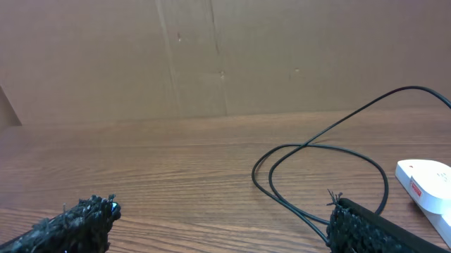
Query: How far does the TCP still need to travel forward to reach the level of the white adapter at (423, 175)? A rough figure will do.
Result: 15 cm
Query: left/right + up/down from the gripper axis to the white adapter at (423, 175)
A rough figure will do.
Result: right by 24 cm, down by 10 cm
